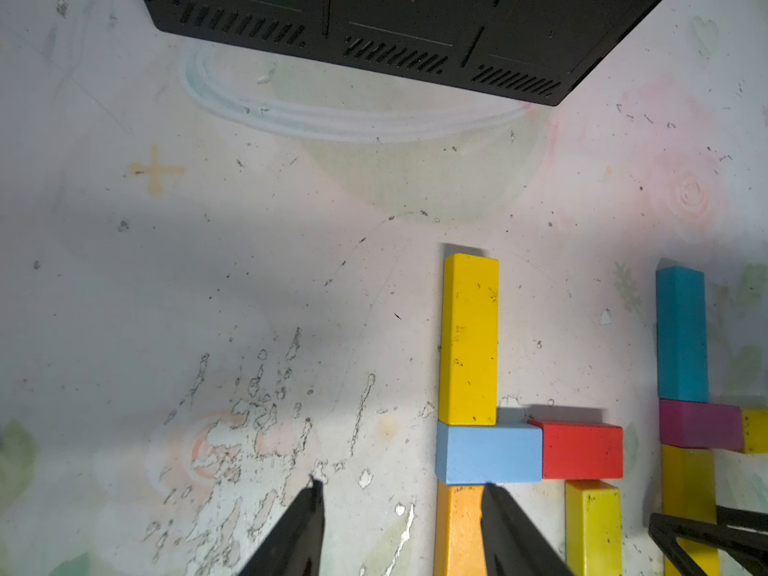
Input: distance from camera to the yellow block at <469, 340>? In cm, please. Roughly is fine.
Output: 18 cm
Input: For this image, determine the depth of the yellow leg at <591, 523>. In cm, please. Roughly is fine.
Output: 19 cm
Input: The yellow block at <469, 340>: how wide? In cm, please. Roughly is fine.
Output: 3 cm
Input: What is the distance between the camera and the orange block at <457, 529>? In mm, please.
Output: 169 mm
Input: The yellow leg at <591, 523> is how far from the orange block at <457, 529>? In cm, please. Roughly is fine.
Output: 9 cm
